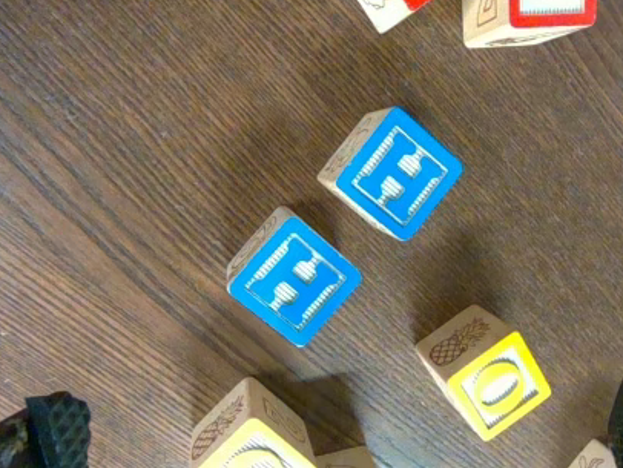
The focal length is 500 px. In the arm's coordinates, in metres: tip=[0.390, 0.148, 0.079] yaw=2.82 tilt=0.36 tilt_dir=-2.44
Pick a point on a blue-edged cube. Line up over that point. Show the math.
Blue-edged cube: pixel (293, 280)
Going straight down, the gripper lands at: (293, 325)
Offset right in the image ≈ 0.000 m
Offset up in the image ≈ 0.014 m
Image right, in the arm's axes = (cos(yaw), sin(yaw)) = (cos(2.82), sin(2.82)) = (-0.949, 0.316)
Image up, in the arm's axes = (-sin(yaw), cos(yaw)) = (-0.316, -0.949)
Move = offset right × image right + offset up × image up = 0.000 × (-0.949, 0.316) + 0.014 × (-0.316, -0.949) = (-0.004, -0.013) m
Goal = tip + move = (0.390, 0.148) + (-0.004, -0.013) = (0.386, 0.135) m
Length of the move = √((-0.004)² + (-0.013)²) = 0.014 m
Lined up to begin with (within 0.02 m)? 0.014 < 0.02, so yes
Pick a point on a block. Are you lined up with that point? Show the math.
Block: pixel (392, 172)
Going straight down, the gripper lands at: (293, 325)
Offset right in the image ≈ 0.029 m
Offset up in the image ≈ 0.046 m
Image right, in the arm's axes = (cos(yaw), sin(yaw)) = (cos(2.82), sin(2.82)) = (-0.949, 0.316)
Image up, in the arm's axes = (-sin(yaw), cos(yaw)) = (-0.316, -0.949)
Move = offset right × image right + offset up × image up = 0.029 × (-0.949, 0.316) + 0.046 × (-0.316, -0.949) = (-0.042, -0.034) m
Goal = tip + move = (0.390, 0.148) + (-0.042, -0.034) = (0.348, 0.114) m
Length of the move = √((-0.042)² + (-0.034)²) = 0.054 m
Lined up (within 0.02 m)? 0.054 ≥ 0.02, so no
